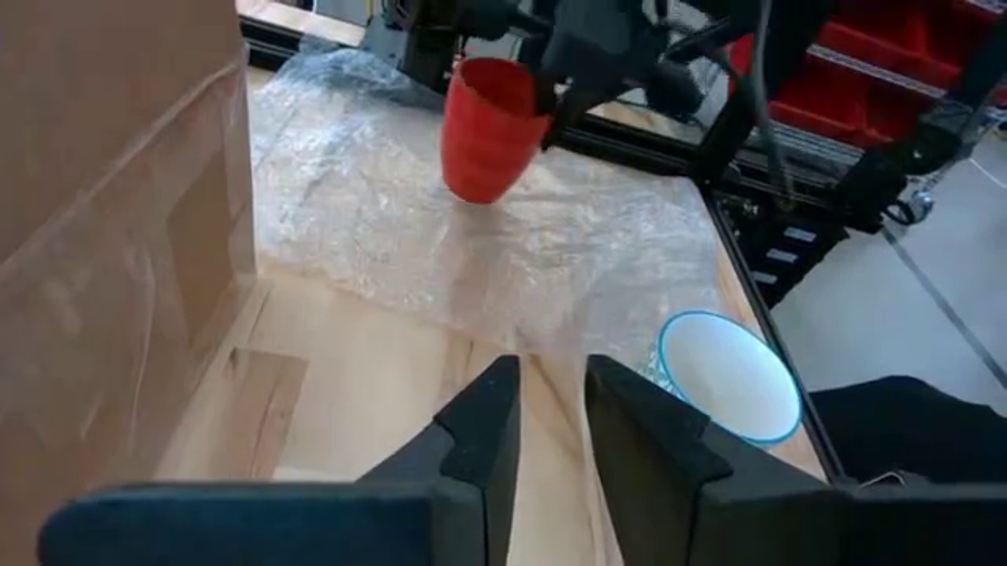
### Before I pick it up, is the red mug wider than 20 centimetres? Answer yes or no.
No.

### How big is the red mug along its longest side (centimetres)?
11.6 centimetres.

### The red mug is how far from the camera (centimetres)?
38.3 centimetres.

